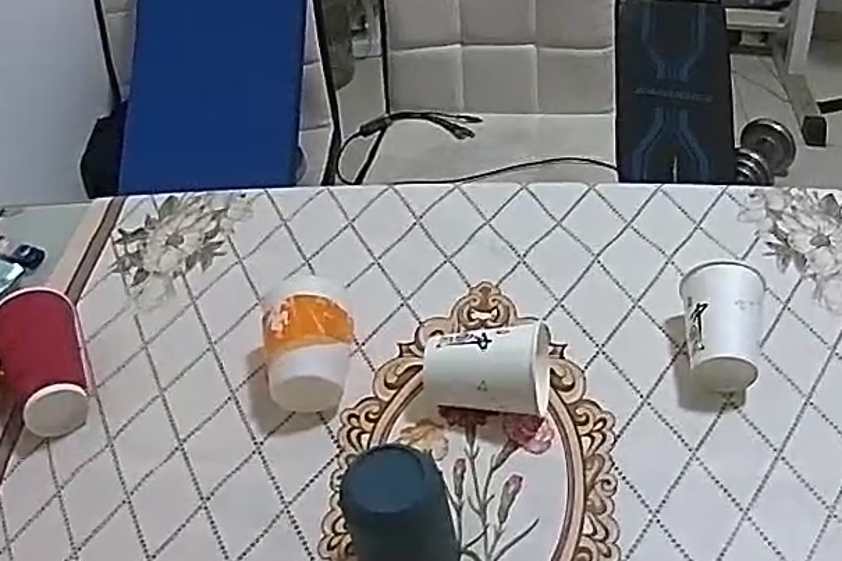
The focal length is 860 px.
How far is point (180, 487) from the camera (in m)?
0.63
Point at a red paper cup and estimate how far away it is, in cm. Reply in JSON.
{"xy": [31, 330], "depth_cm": 64.5}
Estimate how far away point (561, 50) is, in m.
1.40
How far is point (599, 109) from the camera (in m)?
1.46
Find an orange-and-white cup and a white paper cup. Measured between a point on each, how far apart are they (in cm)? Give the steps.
Orange-and-white cup: pixel (309, 318), depth ≈ 65.2 cm
White paper cup: pixel (494, 368), depth ≈ 63.5 cm
Offset in the image plane ≈ 14.9 cm
Depth offset = 65.2 - 63.5 = 1.7 cm
Straight-line distance = sqrt(offset in the image plane^2 + depth offset^2) = sqrt(14.9^2 + 1.7^2) = 15.0 cm
